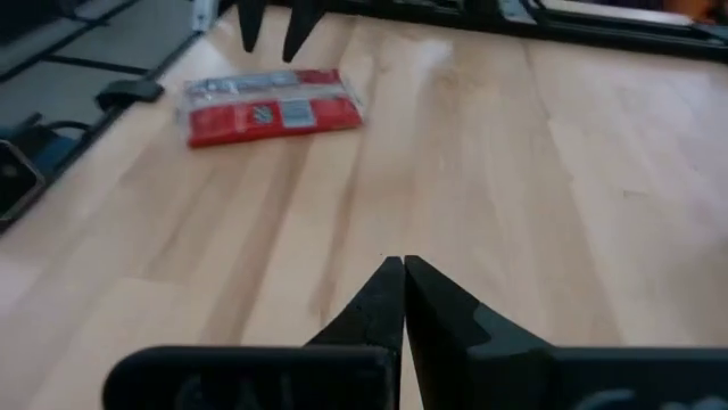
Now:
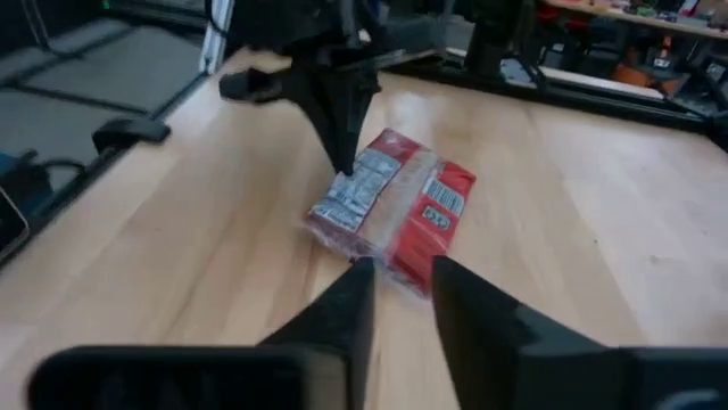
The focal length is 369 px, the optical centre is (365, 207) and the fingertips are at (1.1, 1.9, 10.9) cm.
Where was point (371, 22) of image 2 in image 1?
out of view
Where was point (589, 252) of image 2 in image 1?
[561, 190]
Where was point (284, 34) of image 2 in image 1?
out of view
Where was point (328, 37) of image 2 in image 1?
out of view
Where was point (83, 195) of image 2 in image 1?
[88, 151]
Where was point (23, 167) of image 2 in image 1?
[31, 129]
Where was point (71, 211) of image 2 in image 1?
[78, 165]
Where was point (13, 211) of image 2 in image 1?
[23, 165]
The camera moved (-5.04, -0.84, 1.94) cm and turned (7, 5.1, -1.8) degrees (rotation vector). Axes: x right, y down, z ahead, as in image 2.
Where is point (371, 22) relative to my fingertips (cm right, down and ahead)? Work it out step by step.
In image 1: out of view, so can't triangulate
Depth ~ 23.8 cm
Right of the camera = (x - centre x) * depth / focal length = (371 - 365) * 23.8 / 369 = 0.4 cm
Down from the camera = (y - centre y) * depth / focal length = (22 - 207) * 23.8 / 369 = -11.9 cm
From the fingertips = (right, down, depth) - fingertips = (0.4, -11.9, 23.8) - (1.1, 1.9, 10.9) = (-0.7, -13.8, 12.9) cm
Would the fingertips close on that exact spot? no
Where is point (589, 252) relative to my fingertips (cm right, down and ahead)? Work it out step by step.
In image 1: (561, 190)
Lens distortion: small
With the camera's turn undone = (561, 190) rotated by (-7, -5.1, 1.8) degrees = (521, 240)
Parallax in x = 521 - 589 = -68 px
Pixels from centre = 521 - 365 = 156 px
Depth = (focal length * move right - pixels from centre * move ahead) / parallax = (369 * (-5.04) - 156 * 1.94) / (-68) = (-1859.76 - 302.64) / (-68) = -2162.4 / (-68) = 31.8 cm
Right of the camera ~ 19.5 cm
Down from the camera ~ 3.9 cm
From the fingertips = (right, down, depth) - fingertips = (19.5, 3.9, 31.8) - (1.1, 1.9, 10.9) = (18.4, 2.0, 20.9) cm
Would the fingertips close on that exact spot? no
